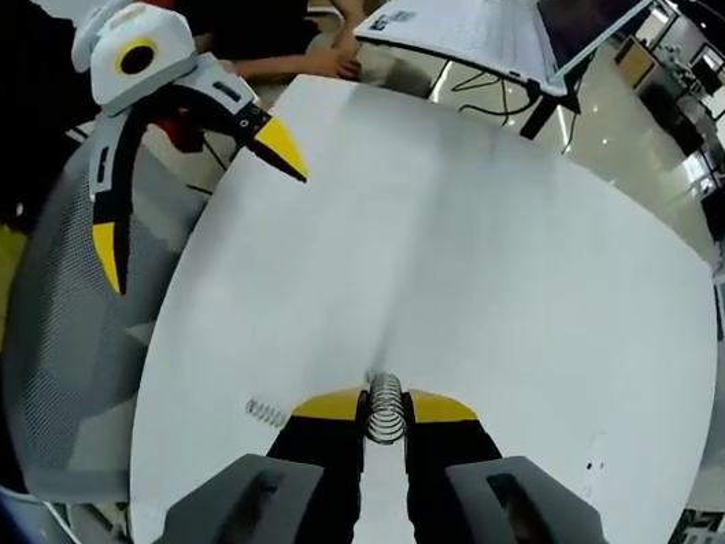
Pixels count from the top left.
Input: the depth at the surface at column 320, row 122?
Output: 15 in
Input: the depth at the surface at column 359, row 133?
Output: 14 in
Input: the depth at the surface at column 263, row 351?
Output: 11 in
